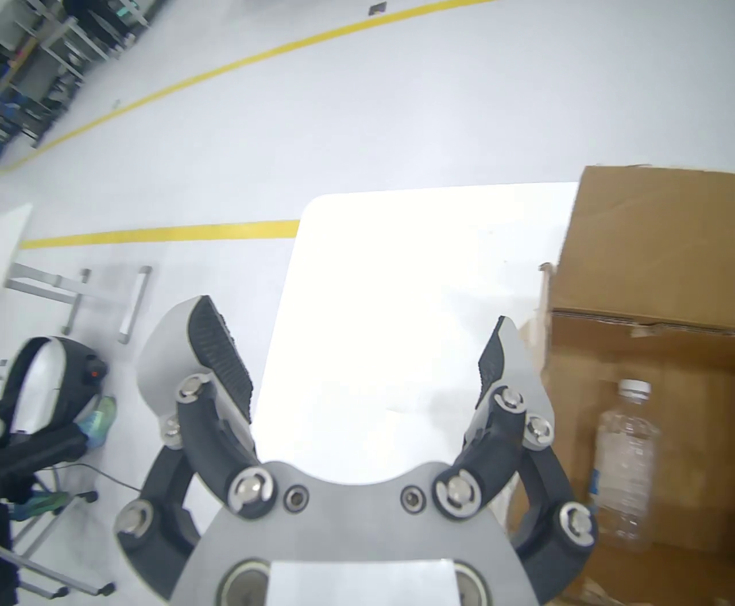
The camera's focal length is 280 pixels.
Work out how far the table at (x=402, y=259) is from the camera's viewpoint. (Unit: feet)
Relative to the camera, the table at (x=402, y=259) sits at a depth of 1.6 feet.
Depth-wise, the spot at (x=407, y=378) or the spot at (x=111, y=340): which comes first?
Of the spot at (x=407, y=378) and the spot at (x=111, y=340), nearest the camera position is the spot at (x=407, y=378).
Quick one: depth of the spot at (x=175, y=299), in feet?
Looking through the camera, the spot at (x=175, y=299) is about 4.9 feet away.
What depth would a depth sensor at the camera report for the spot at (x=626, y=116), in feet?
The spot at (x=626, y=116) lies at roughly 3.4 feet from the camera.
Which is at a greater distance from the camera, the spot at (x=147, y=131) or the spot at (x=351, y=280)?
Checking the spot at (x=147, y=131) against the spot at (x=351, y=280), the farther from the camera turns out to be the spot at (x=147, y=131).
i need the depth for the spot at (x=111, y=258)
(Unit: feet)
The distance from the camera to the spot at (x=111, y=258) comes out to 6.0 feet.
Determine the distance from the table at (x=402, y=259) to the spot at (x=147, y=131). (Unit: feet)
The 3D distance between the table at (x=402, y=259) and the spot at (x=147, y=131) comes to 9.4 feet.
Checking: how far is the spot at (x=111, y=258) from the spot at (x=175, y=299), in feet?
A straight line from the spot at (x=111, y=258) to the spot at (x=175, y=299) would be 2.7 feet long.
